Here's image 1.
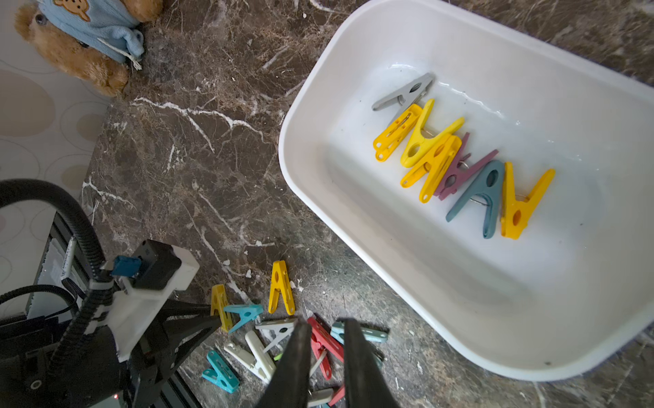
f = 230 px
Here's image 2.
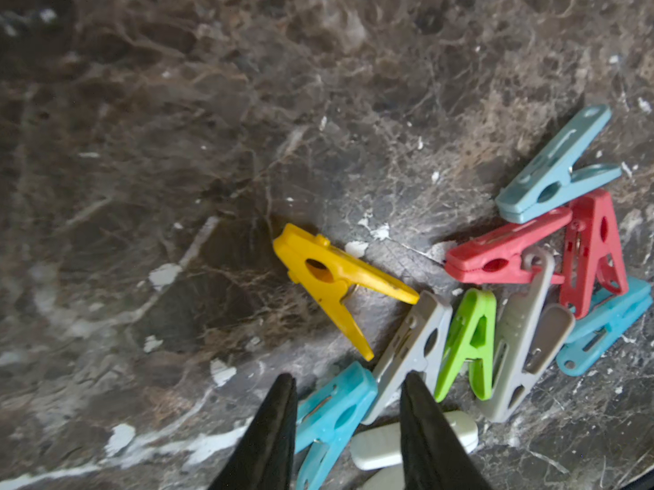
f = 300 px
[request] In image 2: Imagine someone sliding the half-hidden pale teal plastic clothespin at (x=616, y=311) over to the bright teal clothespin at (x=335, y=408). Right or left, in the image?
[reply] left
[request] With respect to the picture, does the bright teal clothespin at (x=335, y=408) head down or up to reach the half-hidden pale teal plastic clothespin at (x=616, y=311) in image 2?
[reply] up
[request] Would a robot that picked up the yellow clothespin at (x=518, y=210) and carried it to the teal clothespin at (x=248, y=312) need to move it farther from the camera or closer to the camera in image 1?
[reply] farther
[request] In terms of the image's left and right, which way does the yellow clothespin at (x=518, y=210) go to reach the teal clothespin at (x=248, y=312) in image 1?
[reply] left
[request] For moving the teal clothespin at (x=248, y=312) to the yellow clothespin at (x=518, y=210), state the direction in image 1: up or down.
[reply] up
